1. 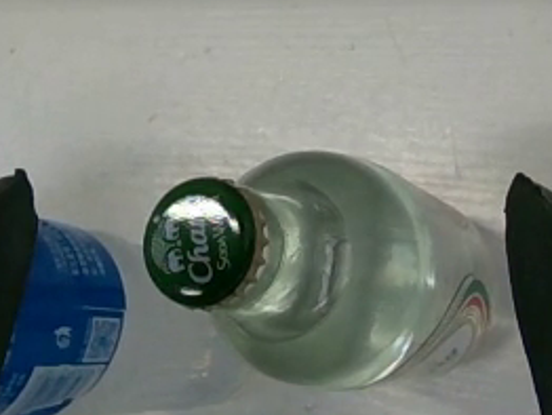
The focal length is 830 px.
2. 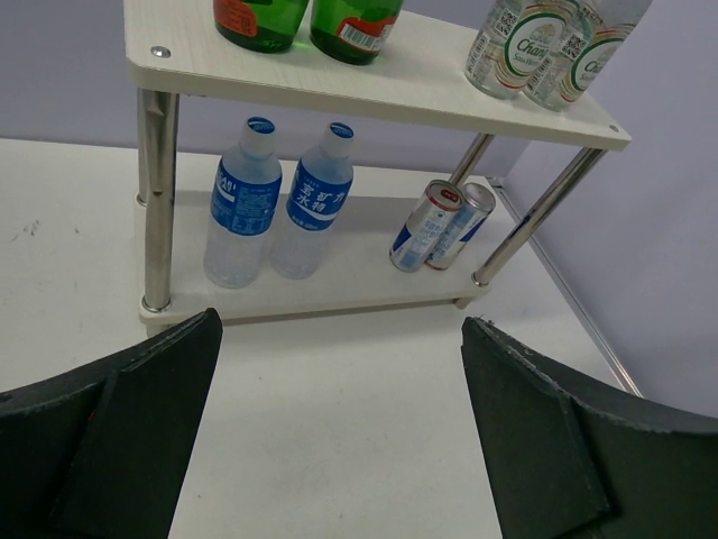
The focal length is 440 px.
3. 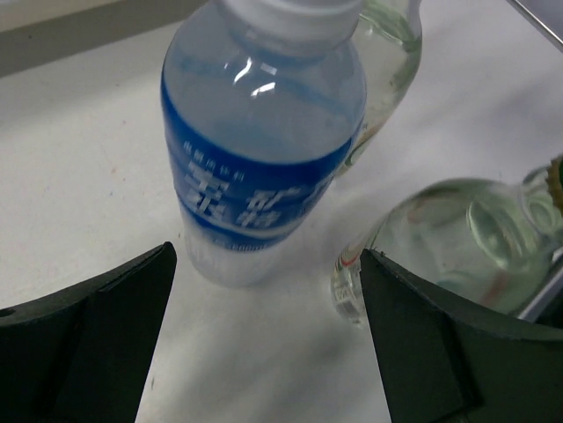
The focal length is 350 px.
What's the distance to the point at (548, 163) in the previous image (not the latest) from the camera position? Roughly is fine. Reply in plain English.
Approximately 96 cm.
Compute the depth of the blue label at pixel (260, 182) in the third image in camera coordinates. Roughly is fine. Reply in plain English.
The depth is 9 cm.
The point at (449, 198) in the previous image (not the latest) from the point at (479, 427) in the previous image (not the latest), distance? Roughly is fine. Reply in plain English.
That's roughly 46 cm.
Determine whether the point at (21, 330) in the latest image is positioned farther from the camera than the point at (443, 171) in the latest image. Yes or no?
No
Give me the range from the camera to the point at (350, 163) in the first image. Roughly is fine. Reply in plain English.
I'd estimate 22 cm.
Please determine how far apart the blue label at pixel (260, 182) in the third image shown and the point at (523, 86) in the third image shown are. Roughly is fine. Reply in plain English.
Around 41 cm, point to point.
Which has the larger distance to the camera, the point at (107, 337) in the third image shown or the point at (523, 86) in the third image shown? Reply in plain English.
the point at (523, 86) in the third image shown
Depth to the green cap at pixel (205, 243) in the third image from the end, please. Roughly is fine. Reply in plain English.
About 17 cm from the camera.
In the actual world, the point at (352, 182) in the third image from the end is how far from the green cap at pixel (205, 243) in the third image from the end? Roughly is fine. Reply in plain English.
6 cm
